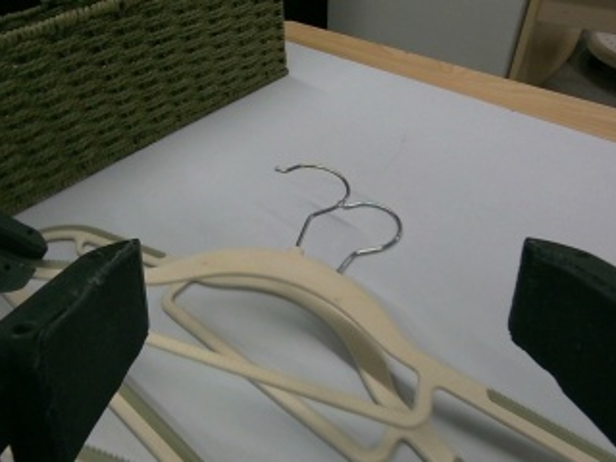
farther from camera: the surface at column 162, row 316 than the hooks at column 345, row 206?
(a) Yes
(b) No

b

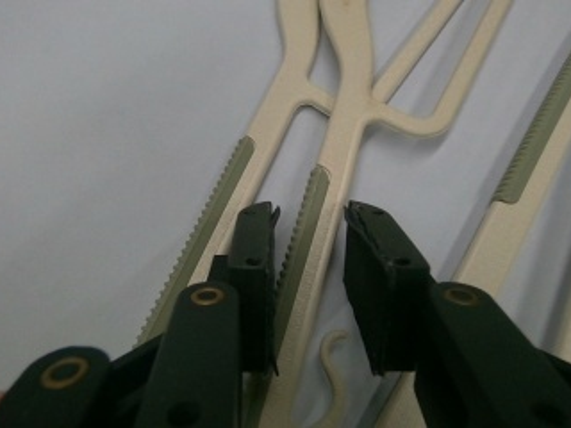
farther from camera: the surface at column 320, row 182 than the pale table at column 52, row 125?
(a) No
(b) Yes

a

